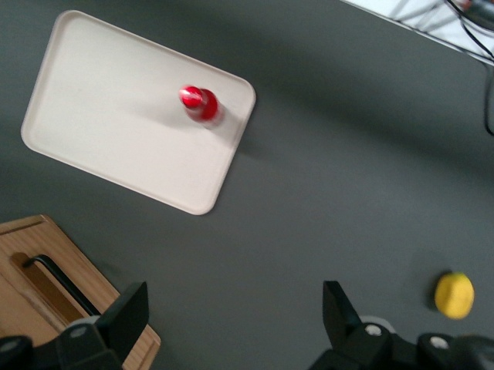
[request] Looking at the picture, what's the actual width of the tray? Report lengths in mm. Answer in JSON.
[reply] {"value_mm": 269}
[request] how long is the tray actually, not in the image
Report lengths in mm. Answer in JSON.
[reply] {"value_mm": 389}
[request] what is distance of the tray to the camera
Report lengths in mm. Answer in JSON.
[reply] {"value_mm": 554}
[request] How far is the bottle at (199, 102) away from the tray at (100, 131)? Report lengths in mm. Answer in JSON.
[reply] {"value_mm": 275}
